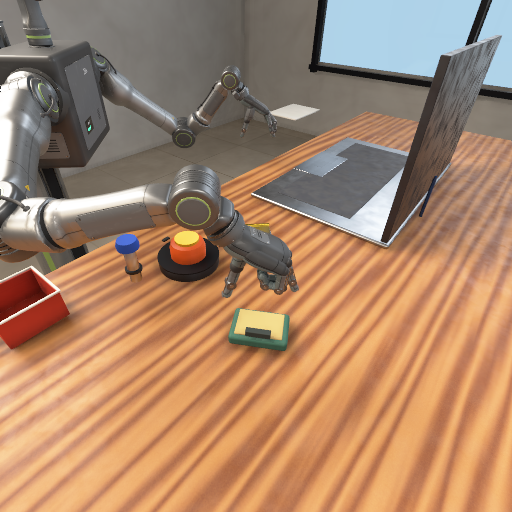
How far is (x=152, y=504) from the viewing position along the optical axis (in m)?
0.49

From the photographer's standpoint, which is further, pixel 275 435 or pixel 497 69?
pixel 497 69

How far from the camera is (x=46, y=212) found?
0.47 metres

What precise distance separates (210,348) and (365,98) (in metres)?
3.64

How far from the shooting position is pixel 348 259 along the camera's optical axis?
975mm

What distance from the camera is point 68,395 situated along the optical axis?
62.4 centimetres

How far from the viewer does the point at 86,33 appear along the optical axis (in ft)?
8.77

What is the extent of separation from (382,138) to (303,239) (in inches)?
45.09

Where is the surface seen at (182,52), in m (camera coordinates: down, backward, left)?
(-2.142, -3.444, 0.774)

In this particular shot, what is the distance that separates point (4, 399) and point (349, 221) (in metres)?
1.01

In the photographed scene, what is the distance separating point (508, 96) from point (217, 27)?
2.98 metres

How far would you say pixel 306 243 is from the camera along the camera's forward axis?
1.03 m

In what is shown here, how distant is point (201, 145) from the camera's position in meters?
3.72

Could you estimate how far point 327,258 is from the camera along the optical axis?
97.6cm

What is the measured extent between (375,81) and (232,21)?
1.81m

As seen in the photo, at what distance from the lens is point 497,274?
0.94 meters

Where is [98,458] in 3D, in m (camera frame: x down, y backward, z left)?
(0.335, -0.541, 0.260)

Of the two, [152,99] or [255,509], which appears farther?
[152,99]

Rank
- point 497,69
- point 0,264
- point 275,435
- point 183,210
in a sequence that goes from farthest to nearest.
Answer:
1. point 497,69
2. point 0,264
3. point 275,435
4. point 183,210

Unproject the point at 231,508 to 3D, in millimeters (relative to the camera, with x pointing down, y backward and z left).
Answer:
(381, -493, 37)

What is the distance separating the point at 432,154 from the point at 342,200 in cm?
32.0

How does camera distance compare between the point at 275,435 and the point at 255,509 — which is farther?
the point at 275,435

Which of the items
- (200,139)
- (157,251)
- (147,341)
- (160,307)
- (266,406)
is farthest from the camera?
(200,139)
